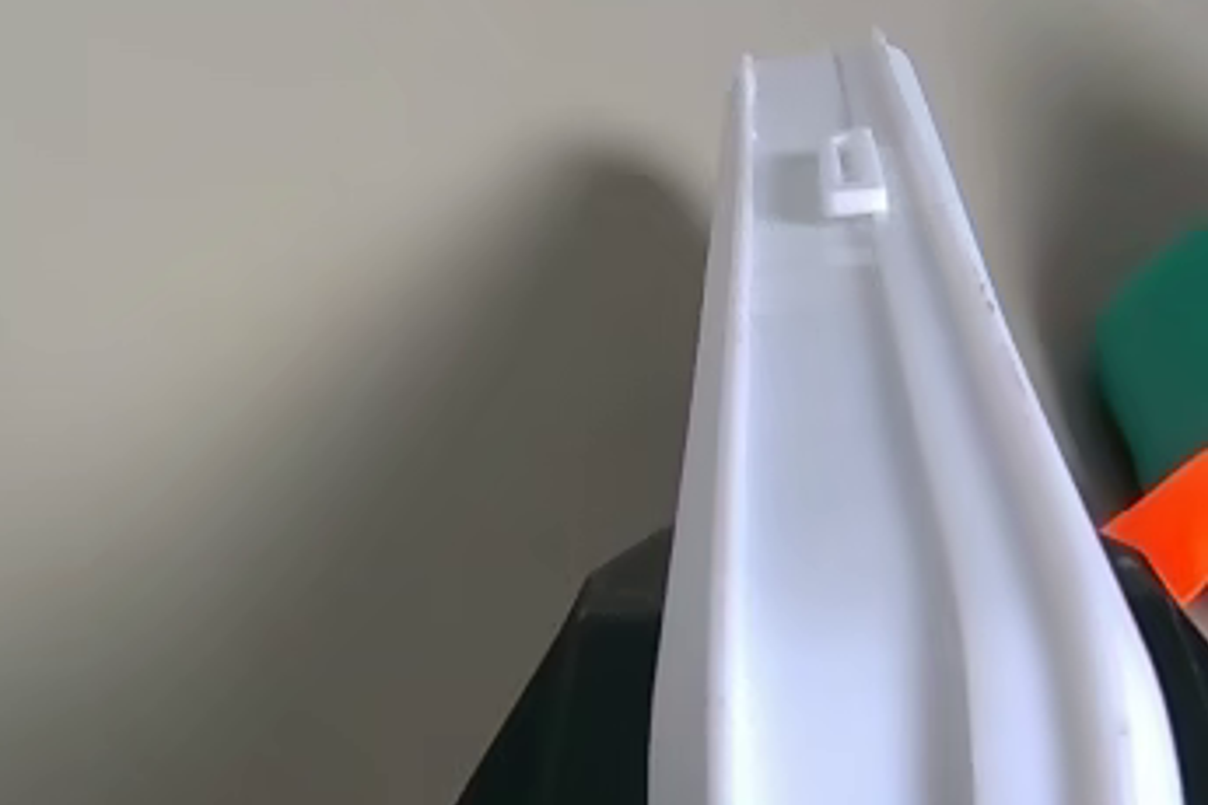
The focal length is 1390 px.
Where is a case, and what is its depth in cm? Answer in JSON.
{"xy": [884, 614], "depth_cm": 8.5}
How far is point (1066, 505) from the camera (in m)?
0.091
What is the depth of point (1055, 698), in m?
0.080
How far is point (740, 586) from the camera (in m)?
0.087
